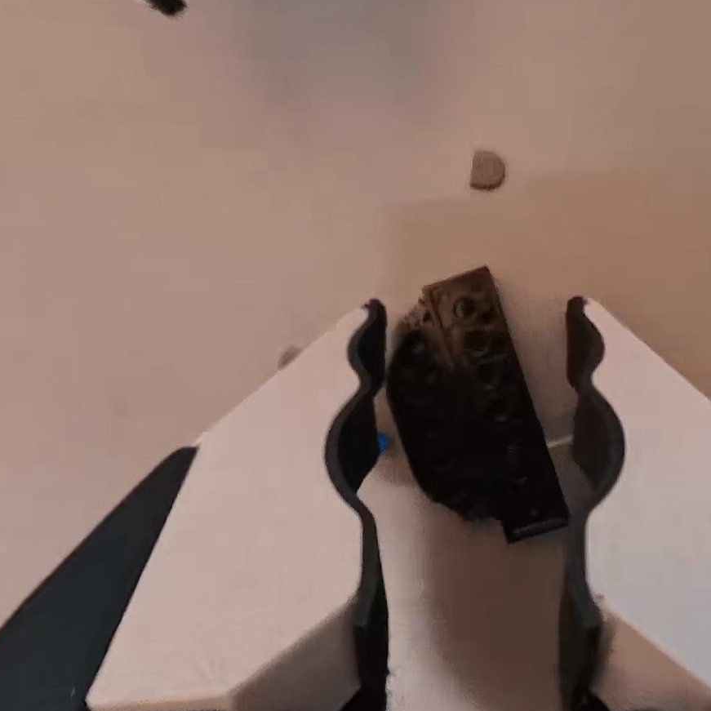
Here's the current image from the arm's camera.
Prompt: Which one is farther, camera-wise: the spot at pixel column 354, row 82 or the spot at pixel column 318, row 468?
Response: The spot at pixel column 354, row 82.

Prompt: How far is the spot at pixel column 651, row 14 to the spot at pixel column 662, row 5?
Response: Approximately 0.3 centimetres.

Prompt: Measure how far the black studded lego assembly located at column 473, row 415 and the spot at pixel column 406, row 560 are from each other.
Response: Approximately 4.7 centimetres.

Prompt: How far does the black studded lego assembly located at column 473, row 415 lie from the point of view of this shot?
Response: Approximately 15.0 centimetres.

Prompt: In terms of distance to the camera, which is greater: the spot at pixel column 406, row 560 or the spot at pixel column 651, row 14?
Response: The spot at pixel column 406, row 560.

Prompt: Is the spot at pixel column 662, row 5 nearer than 9 centimetres to the camera or not? Return a boolean.
Response: False

